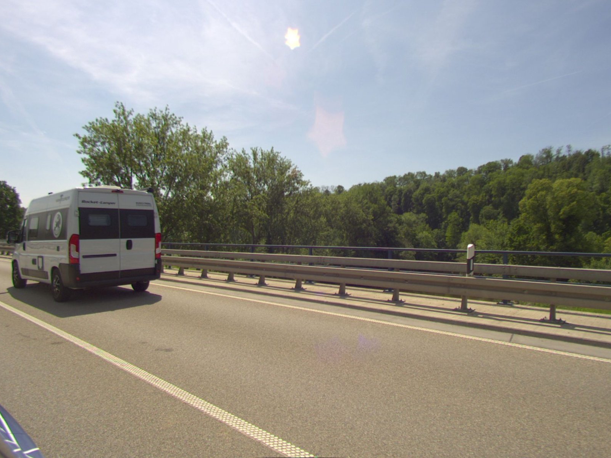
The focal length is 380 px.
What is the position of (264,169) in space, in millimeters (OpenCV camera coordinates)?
(-7842, -10958, 71802)

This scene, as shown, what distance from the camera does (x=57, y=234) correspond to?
9.08 m

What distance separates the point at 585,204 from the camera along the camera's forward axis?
258ft

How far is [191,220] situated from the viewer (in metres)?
8.36

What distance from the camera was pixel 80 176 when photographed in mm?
39663

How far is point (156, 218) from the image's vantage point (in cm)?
773

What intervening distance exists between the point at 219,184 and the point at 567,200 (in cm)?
6945

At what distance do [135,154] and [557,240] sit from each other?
262 ft

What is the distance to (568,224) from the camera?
78428 millimetres

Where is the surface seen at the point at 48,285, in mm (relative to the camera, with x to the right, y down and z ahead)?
(-5986, 1275, 8806)

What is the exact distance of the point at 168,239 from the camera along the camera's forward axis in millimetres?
7917

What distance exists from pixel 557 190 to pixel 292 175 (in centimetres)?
5446

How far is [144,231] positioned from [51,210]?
283 centimetres

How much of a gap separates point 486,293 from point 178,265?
5.94 meters

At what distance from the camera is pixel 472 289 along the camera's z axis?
638cm

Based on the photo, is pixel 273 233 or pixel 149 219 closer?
pixel 149 219

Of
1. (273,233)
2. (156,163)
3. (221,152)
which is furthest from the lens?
(273,233)

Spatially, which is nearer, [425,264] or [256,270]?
[425,264]

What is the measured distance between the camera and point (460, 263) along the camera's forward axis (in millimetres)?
6736

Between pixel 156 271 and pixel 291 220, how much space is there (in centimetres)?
6271

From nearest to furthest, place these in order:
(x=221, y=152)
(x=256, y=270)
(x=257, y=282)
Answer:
1. (x=256, y=270)
2. (x=257, y=282)
3. (x=221, y=152)

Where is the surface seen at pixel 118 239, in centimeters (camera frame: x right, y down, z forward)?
(-349, 19, 705)
